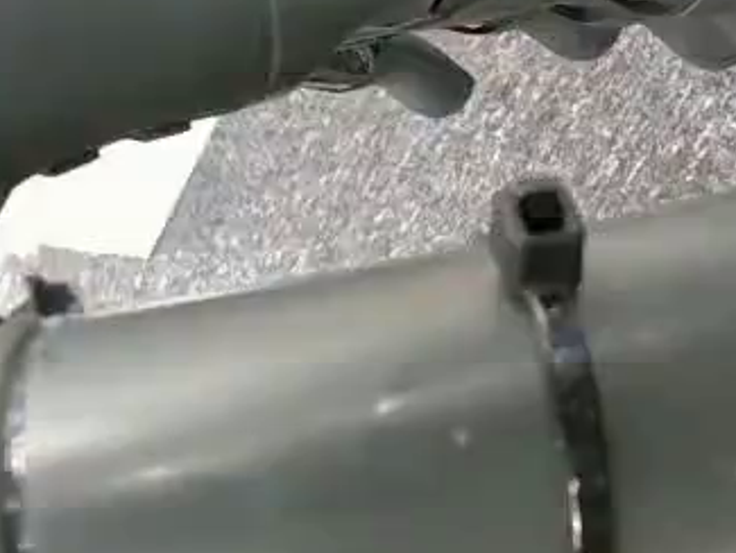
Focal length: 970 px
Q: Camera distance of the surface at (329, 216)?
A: Around 40.9 inches
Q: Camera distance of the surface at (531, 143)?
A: Around 32.4 inches
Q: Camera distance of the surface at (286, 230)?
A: Around 43.3 inches
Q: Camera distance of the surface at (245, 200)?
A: Around 45.9 inches
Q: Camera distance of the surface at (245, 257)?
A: Around 45.7 inches
